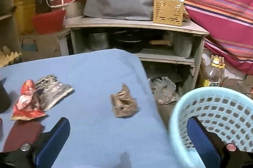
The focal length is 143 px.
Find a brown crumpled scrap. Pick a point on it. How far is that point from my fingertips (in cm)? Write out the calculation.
Where the fingertips would meet: at (129, 115), depth ≈ 12.9 cm
Brown crumpled scrap: at (124, 103), depth ≈ 23.3 cm
Ahead = object depth - fingertip depth = 23.3 - 12.9 = 10.4 cm
Right of the fingertips ≈ -0.6 cm
Down from the fingertips ≈ 0.9 cm
Total distance = sqrt(ahead^2 + right^2 + down^2) = sqrt(10.4^2 + (-0.6)^2 + 0.9^2) = 10.5 cm
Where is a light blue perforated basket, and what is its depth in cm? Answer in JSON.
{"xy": [231, 122], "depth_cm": 28.1}
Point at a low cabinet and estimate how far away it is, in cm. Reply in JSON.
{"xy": [139, 26], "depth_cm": 66.0}
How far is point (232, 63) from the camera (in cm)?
104.7
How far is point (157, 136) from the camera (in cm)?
20.6
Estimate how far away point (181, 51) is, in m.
0.783
